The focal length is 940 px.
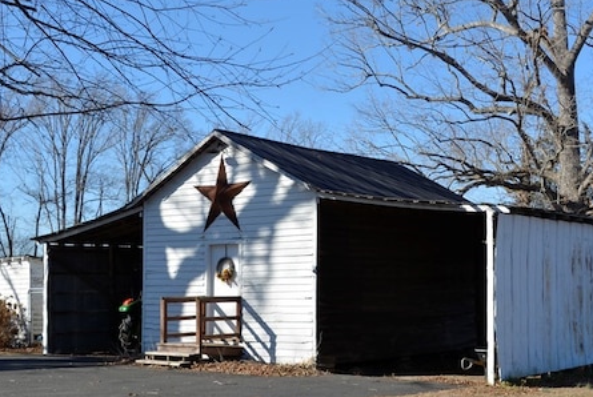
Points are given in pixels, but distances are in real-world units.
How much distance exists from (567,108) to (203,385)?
680 inches

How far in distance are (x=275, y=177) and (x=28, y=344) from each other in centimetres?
1362

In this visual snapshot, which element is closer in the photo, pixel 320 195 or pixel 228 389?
pixel 228 389

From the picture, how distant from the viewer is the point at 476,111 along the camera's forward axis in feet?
94.1

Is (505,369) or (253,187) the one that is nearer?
(505,369)

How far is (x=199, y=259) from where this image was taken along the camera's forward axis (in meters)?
19.3

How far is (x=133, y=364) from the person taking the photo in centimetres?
1861

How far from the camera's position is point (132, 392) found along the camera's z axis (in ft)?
43.4

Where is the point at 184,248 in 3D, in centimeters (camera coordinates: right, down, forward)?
(-233, 104, 1963)

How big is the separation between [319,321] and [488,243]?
12.4 ft

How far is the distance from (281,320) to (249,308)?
873 mm

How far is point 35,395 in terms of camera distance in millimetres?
13080

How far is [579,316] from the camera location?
17.2 metres

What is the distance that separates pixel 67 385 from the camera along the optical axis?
46.9 ft

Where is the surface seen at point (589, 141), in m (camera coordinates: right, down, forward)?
(8.37, -1.62, 26.73)

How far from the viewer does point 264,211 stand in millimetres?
18108

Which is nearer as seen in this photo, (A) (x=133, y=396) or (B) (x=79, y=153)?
(A) (x=133, y=396)

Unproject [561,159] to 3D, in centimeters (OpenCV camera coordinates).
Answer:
(783, -116, 2763)

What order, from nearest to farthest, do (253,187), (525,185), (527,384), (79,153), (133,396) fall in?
1. (133,396)
2. (527,384)
3. (253,187)
4. (525,185)
5. (79,153)

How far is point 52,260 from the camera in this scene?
2212 centimetres

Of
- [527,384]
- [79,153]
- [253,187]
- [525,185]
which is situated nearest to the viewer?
[527,384]

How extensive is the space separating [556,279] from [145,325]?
8.72 meters

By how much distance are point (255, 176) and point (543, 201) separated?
1397 centimetres
